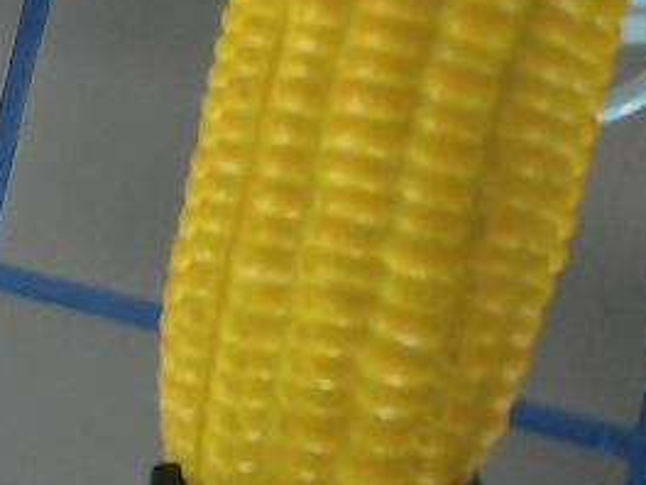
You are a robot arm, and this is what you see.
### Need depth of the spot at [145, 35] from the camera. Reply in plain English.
Seen from the camera, the spot at [145, 35] lies at a depth of 394 mm.

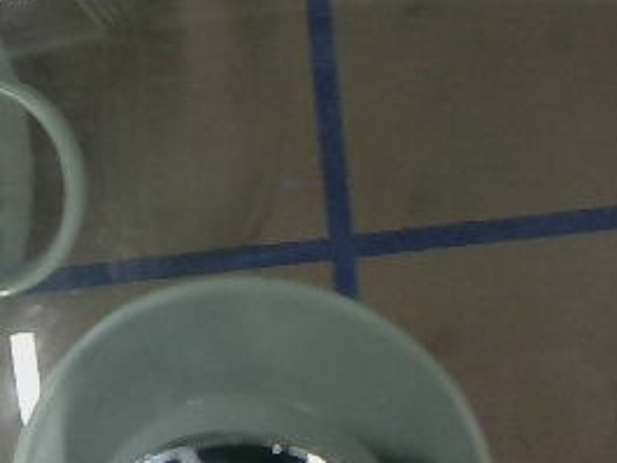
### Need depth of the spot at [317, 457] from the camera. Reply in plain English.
Seen from the camera, the spot at [317, 457] lies at a depth of 138 mm.

